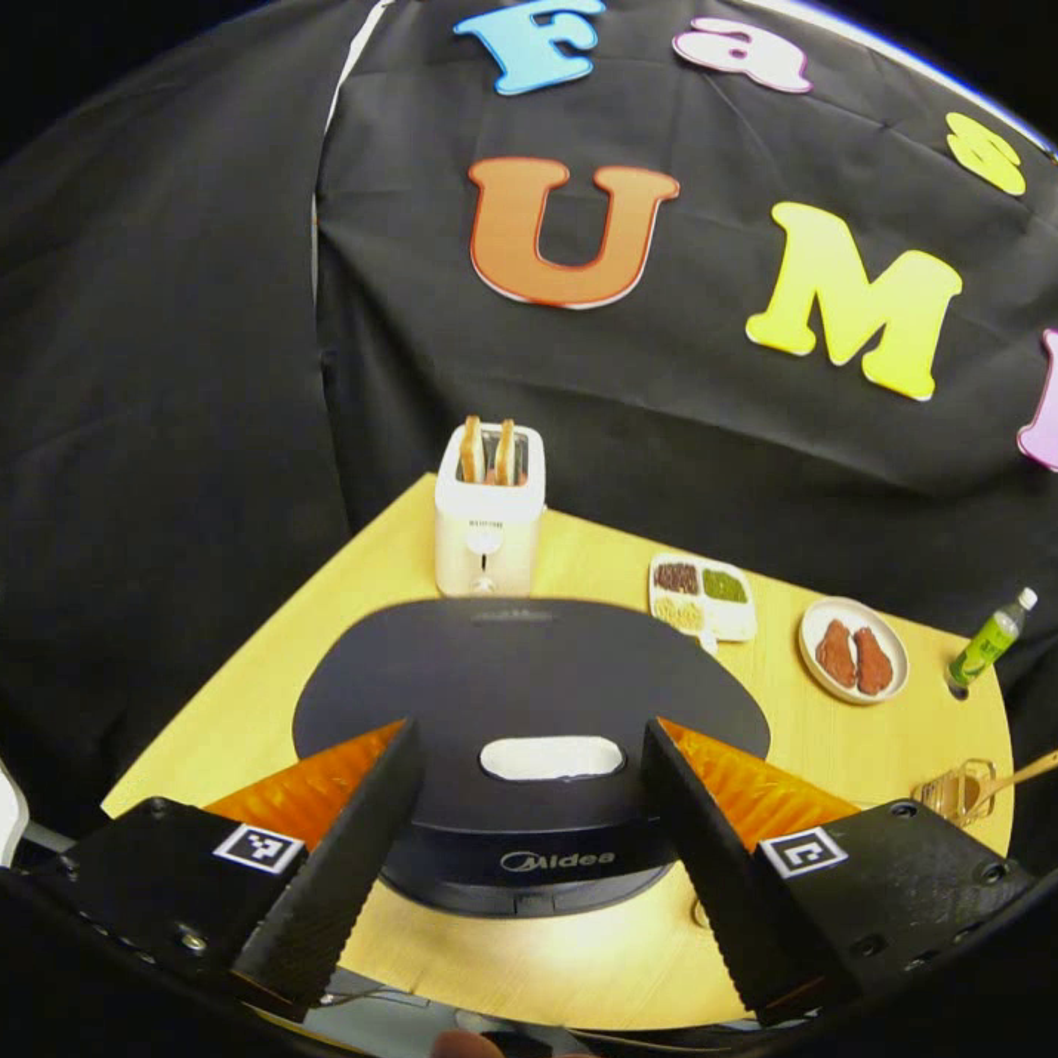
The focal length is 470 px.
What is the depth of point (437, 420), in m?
0.807
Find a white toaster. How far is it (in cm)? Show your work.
Location: (484, 515)
Edges: (435, 511), (543, 511)
Size in pixels = 543 - 435 = 108 px
Real size: about 10.7 cm
Depth = focal length * real size / size in pixels = 470 * 10.7 / 108 = 46.6 cm
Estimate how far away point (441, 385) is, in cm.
75.4
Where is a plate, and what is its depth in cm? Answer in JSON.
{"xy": [832, 608], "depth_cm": 59.8}
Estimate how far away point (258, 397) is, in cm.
66.2
